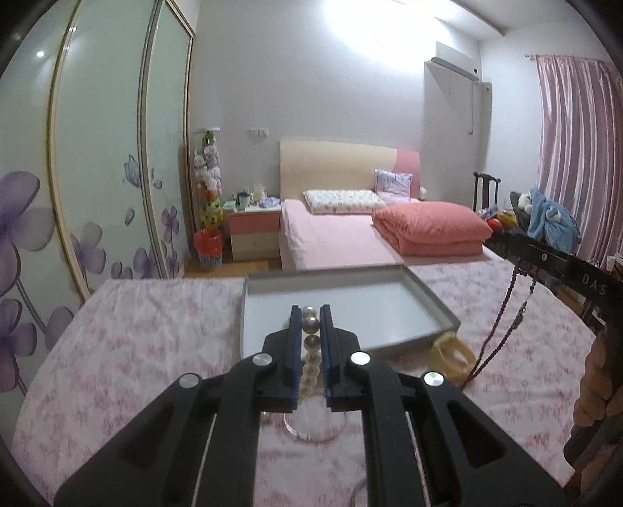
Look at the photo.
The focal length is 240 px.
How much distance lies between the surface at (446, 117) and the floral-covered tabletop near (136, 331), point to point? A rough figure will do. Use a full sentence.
The real-world distance between the surface at (446, 117) and the floral-covered tabletop near (136, 331) is approximately 3.16 m.
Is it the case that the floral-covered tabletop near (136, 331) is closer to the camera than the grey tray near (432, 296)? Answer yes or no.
Yes
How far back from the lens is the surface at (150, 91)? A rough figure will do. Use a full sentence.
From the look of it, the surface at (150, 91) is 0.99 m from the camera.
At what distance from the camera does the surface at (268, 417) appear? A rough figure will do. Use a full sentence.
Relative to the camera, the surface at (268, 417) sits at a depth of 0.22 m.
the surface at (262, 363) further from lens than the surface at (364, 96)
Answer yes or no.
No
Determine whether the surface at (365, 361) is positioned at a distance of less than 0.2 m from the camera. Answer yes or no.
Yes
